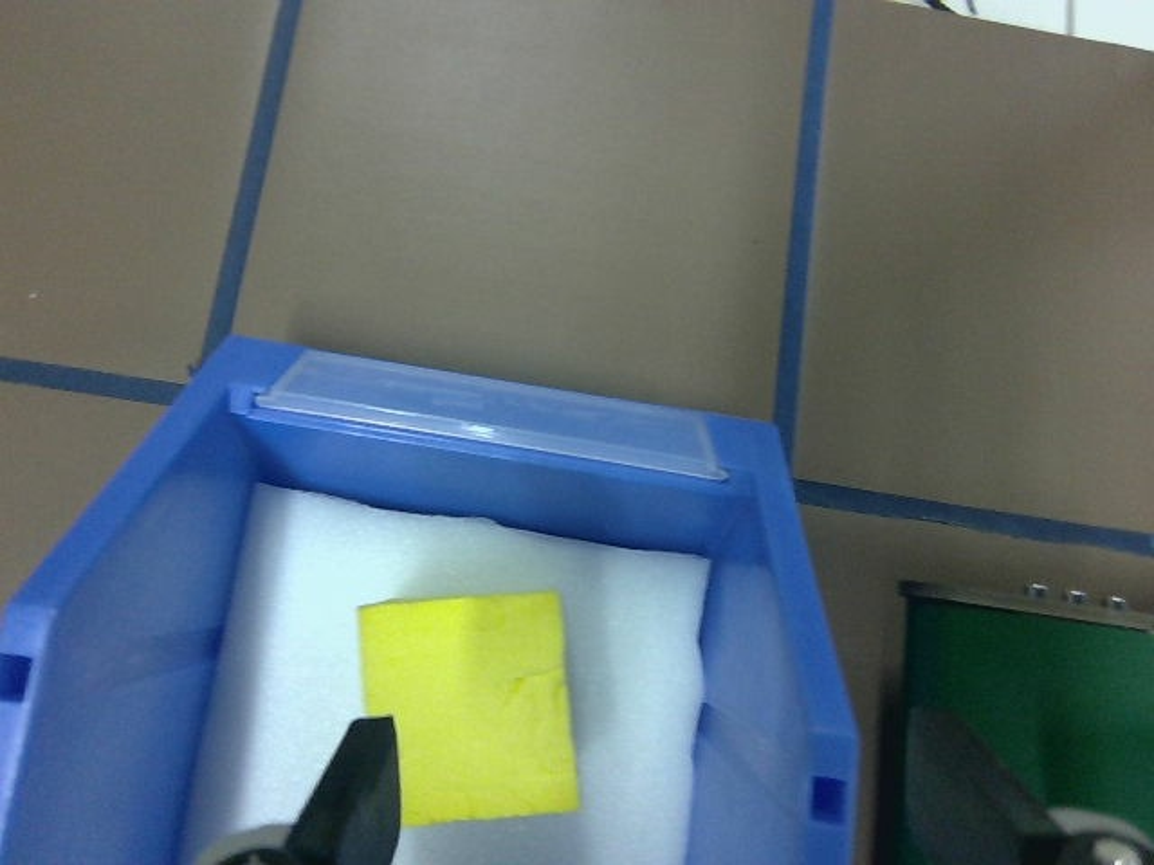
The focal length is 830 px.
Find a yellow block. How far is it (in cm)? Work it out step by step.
Position in the image: (466, 671)
Opposite edges: (458, 599), (478, 818)
Apparent size = √((478 − 458)² + (818 − 599)²) = 220 px
Real size ≈ 6.1 cm
Distance from the camera = focal length × real size ÷ apparent size = 830 × 6.1 ÷ 220 = 23.0 cm
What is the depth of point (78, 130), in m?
0.363
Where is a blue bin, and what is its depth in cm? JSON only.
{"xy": [110, 638], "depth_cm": 22.6}
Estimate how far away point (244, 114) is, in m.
0.369
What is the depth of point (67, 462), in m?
0.336
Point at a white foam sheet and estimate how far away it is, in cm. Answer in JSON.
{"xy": [321, 557], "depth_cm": 30.4}
